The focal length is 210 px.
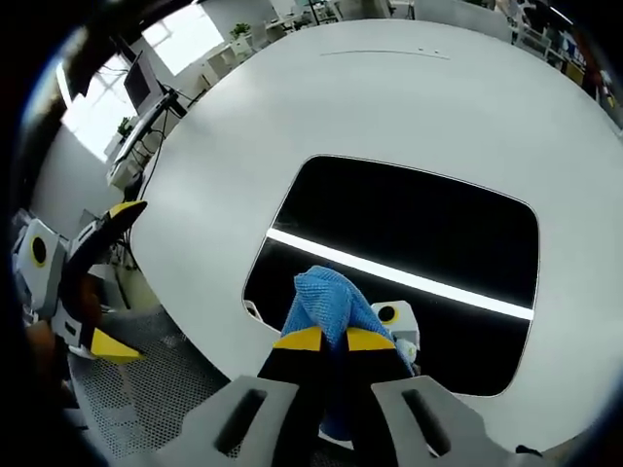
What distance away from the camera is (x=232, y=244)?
0.194m

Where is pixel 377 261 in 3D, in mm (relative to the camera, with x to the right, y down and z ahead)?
(40, 18, 143)

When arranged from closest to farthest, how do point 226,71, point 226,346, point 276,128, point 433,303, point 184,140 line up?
point 433,303, point 226,346, point 276,128, point 184,140, point 226,71

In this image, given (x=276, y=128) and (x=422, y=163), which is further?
(x=276, y=128)

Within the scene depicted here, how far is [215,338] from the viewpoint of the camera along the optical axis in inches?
6.30

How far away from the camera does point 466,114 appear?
7.00 inches

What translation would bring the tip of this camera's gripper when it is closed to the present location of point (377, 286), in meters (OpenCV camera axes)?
(0.027, -0.020, 0.008)

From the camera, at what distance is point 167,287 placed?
0.205 metres

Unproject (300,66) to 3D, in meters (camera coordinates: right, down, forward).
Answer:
(-0.048, -0.388, 0.348)

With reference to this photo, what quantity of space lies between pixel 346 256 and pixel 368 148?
0.115 meters

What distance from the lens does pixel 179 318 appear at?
0.181 meters

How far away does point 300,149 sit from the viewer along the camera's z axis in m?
0.218

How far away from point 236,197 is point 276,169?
0.057 m

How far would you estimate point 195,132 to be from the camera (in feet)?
1.199

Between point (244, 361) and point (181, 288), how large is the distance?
0.396 feet

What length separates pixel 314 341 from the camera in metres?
0.083

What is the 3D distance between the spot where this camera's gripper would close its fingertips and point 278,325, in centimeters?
5.0

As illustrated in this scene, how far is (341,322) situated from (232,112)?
0.424m

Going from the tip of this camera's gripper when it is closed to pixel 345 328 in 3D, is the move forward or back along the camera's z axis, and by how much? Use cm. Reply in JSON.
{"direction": "back", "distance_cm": 3.5}

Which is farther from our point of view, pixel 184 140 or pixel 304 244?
pixel 184 140

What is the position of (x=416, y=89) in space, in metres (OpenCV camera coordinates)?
(0.136, -0.211, 0.216)

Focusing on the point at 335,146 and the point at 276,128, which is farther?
the point at 276,128

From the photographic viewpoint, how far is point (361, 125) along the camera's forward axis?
208 mm

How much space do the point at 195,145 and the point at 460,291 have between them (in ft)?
1.544

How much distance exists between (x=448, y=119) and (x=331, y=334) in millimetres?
255

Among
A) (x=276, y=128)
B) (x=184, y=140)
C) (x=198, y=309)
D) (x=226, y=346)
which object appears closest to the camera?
(x=226, y=346)

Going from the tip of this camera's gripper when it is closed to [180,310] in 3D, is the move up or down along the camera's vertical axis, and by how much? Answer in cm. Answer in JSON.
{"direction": "down", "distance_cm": 3.1}
